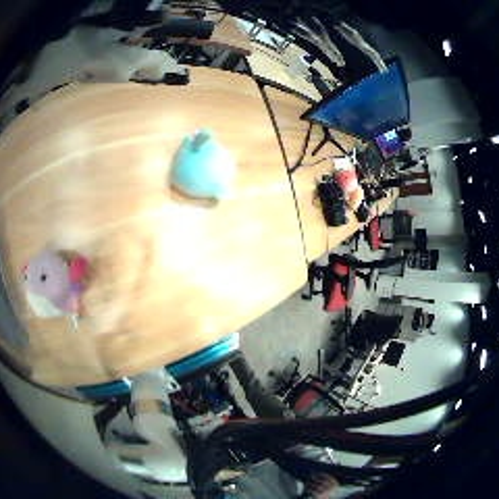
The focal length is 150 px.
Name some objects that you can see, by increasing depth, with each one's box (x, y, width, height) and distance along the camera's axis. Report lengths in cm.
light blue plush toy: [170, 129, 67, 71]; 23.8 cm
black electronic device: [316, 175, 31, 52]; 57.7 cm
black electronic device: [356, 202, 14, 20]; 76.9 cm
black electronic device: [356, 141, 31, 38]; 90.1 cm
red office chair: [301, 254, 55, 58]; 96.2 cm

